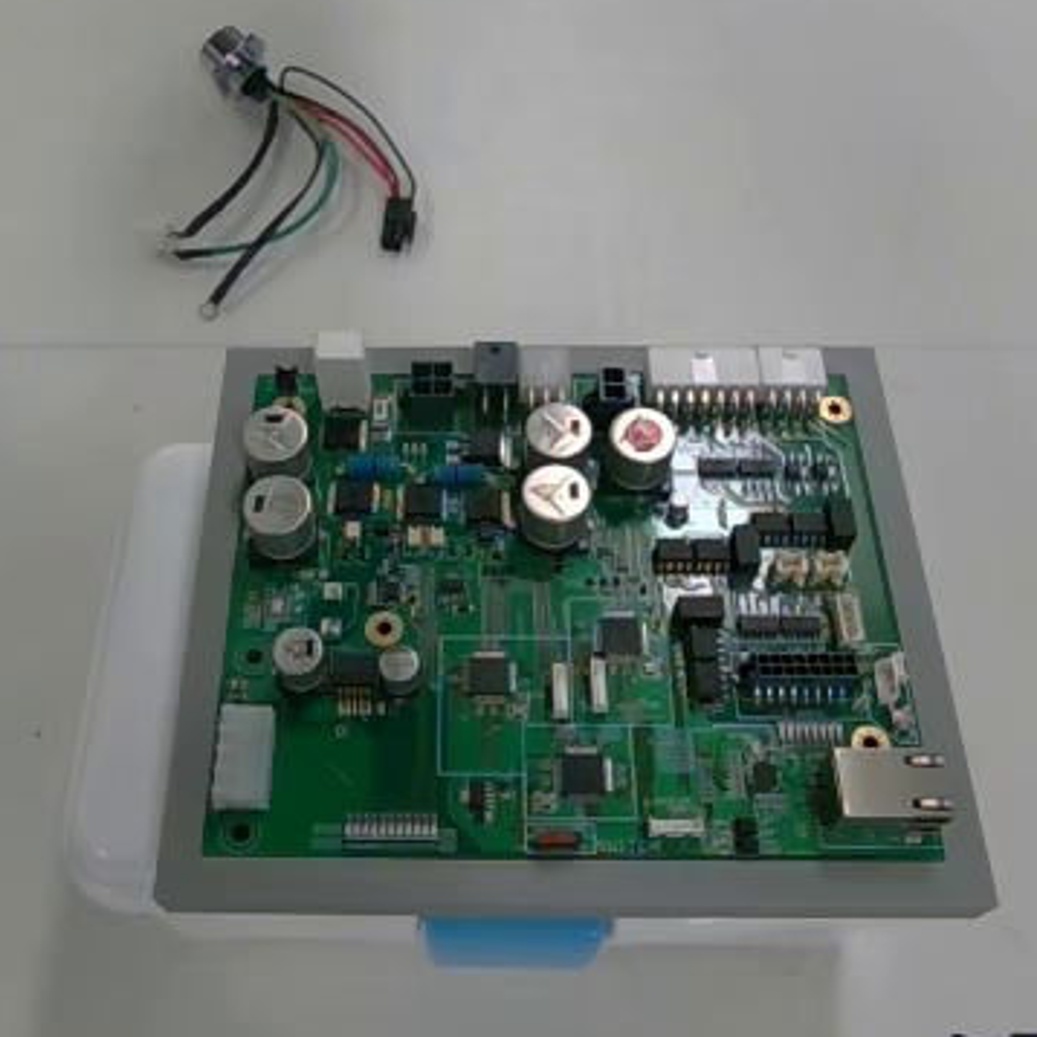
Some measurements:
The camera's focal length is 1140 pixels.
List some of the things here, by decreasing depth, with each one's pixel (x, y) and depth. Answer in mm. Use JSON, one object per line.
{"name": "connector with colored wires", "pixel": [328, 114], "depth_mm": 604}
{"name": "green circuit board", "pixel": [687, 676], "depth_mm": 283}
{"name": "gray rectangular tray", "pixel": [186, 879], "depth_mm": 262}

